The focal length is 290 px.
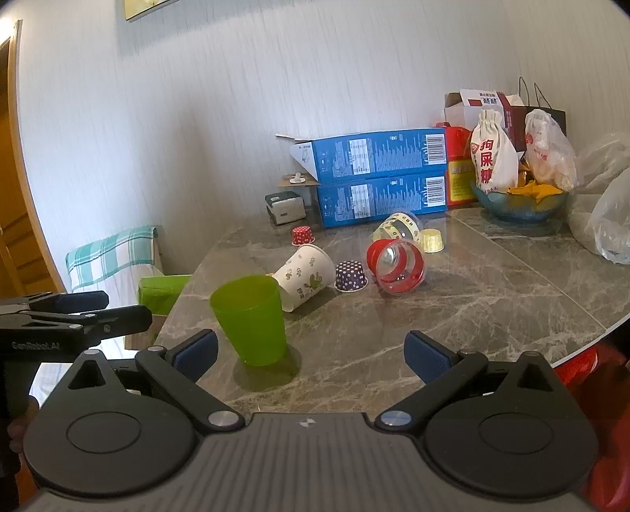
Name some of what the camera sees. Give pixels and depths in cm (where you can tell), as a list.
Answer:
- red-banded clear cup [396, 266]
- white floral paper cup [301, 278]: 38.7 cm
- yellow-banded clear cup [398, 227]

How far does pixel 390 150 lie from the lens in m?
0.613

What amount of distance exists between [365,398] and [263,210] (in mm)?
771

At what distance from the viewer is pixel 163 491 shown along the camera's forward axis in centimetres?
3.2

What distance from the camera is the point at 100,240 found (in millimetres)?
929

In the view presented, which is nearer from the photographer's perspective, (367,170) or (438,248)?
(438,248)

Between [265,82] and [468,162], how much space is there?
0.626 metres

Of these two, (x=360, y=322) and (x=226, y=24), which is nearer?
(x=360, y=322)

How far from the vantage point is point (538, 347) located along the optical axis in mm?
235

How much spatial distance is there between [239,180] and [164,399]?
89.4 cm

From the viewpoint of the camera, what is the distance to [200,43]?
69.6 cm

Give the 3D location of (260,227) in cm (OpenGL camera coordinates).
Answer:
(-14.0, 9.4, -80.8)

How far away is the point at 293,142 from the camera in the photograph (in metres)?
0.848

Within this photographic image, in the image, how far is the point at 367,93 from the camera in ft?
2.602

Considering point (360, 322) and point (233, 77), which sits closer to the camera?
point (360, 322)

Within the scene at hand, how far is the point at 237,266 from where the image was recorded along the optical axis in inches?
23.14

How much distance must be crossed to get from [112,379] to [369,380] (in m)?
0.245

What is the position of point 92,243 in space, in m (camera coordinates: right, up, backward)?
(-0.844, 0.069, -0.909)
